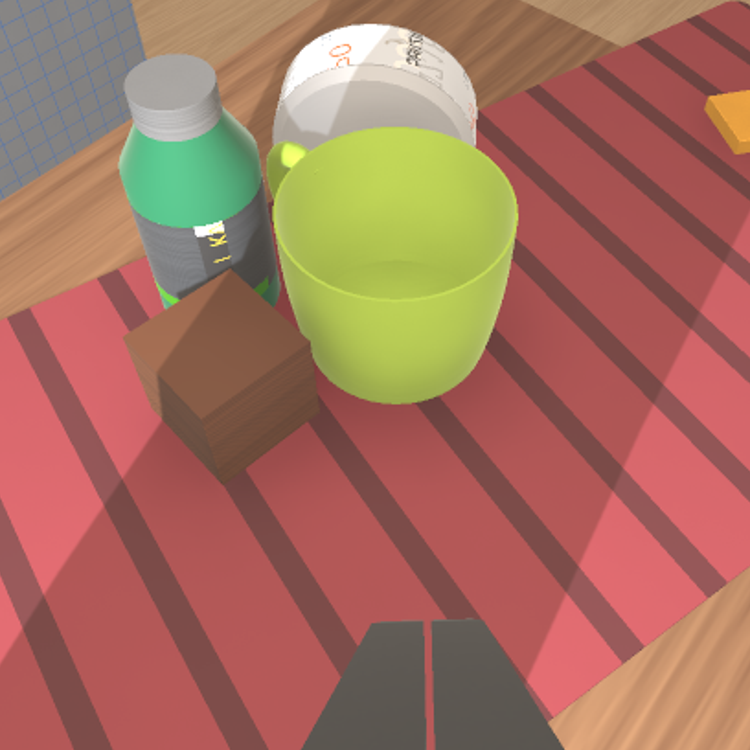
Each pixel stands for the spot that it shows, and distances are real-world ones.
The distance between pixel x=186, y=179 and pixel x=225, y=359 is 6.3 cm.
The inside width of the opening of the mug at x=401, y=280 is 8.4 cm.
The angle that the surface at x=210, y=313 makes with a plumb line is 90°.
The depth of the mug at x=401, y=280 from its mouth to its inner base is 6.9 cm.
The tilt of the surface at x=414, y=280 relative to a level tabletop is 0°.
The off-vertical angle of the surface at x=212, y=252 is 0°.
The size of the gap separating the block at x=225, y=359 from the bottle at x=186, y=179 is 0.6 cm.
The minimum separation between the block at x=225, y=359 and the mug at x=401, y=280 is 0.7 cm.
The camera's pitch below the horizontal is 56°.
